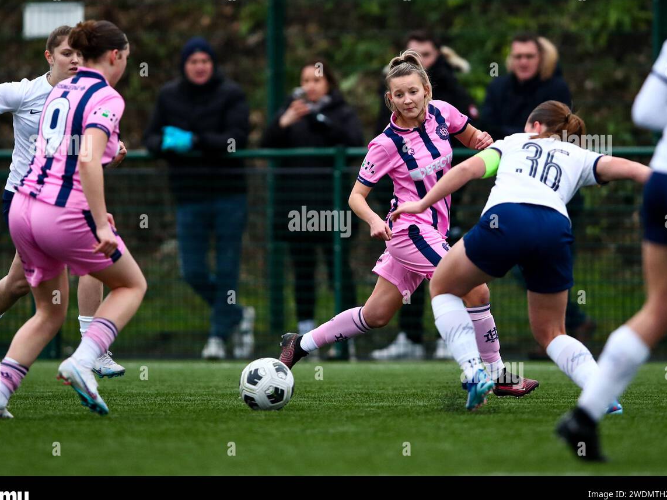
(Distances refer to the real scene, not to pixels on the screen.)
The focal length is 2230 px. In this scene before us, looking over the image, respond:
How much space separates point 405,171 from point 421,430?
10.3 feet

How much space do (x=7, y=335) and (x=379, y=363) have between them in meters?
3.51

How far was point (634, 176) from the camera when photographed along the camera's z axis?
33.0 feet

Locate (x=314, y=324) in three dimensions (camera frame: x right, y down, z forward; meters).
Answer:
(-0.17, 0.64, 19.16)

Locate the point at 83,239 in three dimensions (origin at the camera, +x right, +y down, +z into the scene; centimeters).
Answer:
(-114, -5, 1016)

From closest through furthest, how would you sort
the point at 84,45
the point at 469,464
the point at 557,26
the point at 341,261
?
the point at 469,464 < the point at 84,45 < the point at 341,261 < the point at 557,26

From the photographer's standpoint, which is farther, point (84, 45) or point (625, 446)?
point (84, 45)

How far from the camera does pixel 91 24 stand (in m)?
10.4

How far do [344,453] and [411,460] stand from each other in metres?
0.39

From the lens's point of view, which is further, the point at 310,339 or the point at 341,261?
the point at 341,261

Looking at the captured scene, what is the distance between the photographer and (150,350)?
1985 cm

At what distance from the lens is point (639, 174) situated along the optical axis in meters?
10.0

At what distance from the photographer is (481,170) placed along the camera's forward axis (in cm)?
1007

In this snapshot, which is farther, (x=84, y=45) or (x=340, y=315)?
(x=340, y=315)

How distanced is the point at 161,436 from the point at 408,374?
22.4ft

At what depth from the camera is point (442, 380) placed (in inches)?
585

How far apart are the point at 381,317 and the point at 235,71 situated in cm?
1623

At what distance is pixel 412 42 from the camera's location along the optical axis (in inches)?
722

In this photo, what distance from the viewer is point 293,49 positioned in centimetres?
2847

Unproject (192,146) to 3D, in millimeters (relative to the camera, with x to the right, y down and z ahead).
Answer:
(-1205, -882, 18993)

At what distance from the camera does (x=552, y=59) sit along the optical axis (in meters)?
18.2

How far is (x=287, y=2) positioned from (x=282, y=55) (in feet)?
14.3

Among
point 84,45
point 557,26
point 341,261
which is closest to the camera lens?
point 84,45
